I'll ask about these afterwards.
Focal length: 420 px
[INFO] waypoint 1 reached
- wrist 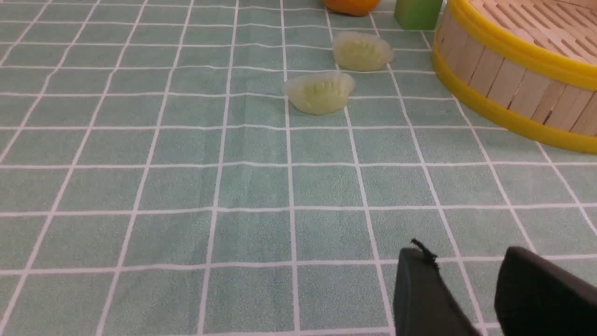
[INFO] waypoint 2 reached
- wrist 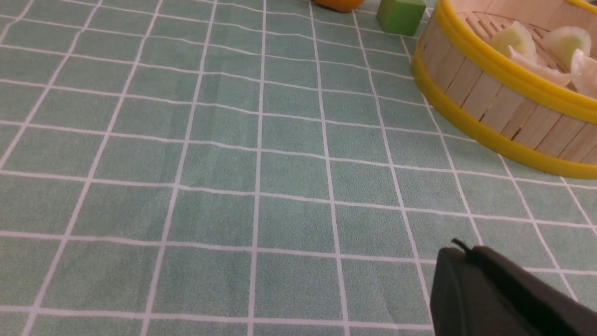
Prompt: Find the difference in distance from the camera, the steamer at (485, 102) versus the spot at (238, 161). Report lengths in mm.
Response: 46mm.

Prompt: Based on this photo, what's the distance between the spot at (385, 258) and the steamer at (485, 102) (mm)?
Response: 155mm.

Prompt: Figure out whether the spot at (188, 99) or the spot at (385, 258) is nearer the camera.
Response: The spot at (385, 258).

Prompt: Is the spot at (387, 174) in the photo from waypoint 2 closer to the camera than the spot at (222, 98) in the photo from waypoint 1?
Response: Yes.

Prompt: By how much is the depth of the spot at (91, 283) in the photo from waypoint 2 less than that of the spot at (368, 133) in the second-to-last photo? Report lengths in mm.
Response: 116mm.

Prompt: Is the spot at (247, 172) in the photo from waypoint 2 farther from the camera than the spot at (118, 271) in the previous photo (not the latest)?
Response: Yes.

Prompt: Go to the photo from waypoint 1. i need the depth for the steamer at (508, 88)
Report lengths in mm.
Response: 311mm.

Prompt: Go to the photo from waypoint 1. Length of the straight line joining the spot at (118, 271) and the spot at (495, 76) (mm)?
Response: 285mm.

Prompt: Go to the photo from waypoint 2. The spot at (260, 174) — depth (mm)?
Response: 265mm.

